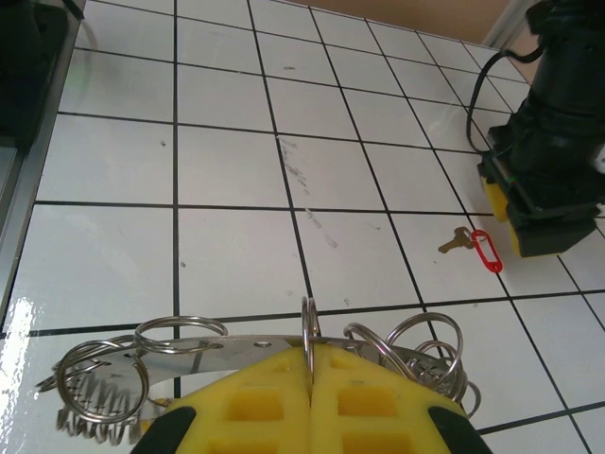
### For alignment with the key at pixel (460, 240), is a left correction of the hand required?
no

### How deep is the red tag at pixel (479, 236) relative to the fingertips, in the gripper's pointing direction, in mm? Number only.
278

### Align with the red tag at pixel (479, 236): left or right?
right

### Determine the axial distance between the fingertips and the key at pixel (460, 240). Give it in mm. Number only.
267

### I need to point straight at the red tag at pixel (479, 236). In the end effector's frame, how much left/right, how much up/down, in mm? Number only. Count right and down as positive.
[183, 107]

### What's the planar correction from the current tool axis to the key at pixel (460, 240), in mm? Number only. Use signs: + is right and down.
[158, 105]

